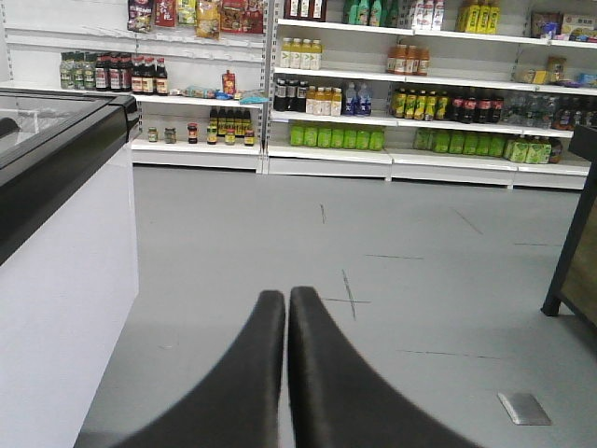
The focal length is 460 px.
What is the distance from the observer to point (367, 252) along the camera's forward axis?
222.7 cm

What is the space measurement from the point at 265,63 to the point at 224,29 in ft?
1.177

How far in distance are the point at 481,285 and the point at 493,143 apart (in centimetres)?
177.8

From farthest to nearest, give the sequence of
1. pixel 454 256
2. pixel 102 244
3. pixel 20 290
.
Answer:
pixel 454 256
pixel 102 244
pixel 20 290

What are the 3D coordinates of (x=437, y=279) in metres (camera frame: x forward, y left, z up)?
(2.030, -0.654, -0.325)

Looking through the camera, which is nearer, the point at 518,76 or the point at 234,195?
the point at 234,195

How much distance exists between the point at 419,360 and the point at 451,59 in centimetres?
253.4

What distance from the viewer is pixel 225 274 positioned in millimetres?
1927

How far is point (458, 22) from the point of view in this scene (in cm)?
321.9

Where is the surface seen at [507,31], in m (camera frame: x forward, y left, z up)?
(3.305, -1.565, 1.240)

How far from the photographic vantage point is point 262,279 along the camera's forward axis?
1.918 meters

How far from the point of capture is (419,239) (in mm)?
2411

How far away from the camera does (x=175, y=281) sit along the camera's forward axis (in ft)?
6.067

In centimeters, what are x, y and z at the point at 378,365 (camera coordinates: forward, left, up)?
(148.8, -29.0, -51.3)

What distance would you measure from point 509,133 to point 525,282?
1.701 m

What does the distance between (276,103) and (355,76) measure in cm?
57.1

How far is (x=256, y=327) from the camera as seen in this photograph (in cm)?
11.2

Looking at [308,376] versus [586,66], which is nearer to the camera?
[308,376]

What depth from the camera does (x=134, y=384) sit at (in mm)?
1333

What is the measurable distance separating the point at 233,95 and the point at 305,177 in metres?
0.763

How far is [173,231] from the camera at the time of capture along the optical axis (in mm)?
2273

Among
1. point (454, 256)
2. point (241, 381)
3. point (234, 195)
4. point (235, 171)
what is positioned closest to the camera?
point (241, 381)

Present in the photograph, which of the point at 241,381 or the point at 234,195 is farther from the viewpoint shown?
the point at 234,195
